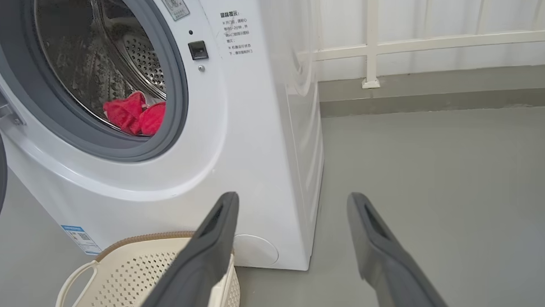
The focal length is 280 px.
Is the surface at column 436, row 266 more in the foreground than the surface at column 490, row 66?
yep
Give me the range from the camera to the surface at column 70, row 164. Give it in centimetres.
52.1
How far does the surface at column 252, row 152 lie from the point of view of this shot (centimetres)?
39.2
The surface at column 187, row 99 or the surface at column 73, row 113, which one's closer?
surface at column 187, row 99
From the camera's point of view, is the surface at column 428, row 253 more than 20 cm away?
yep
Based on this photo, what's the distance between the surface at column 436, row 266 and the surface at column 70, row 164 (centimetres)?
71.3
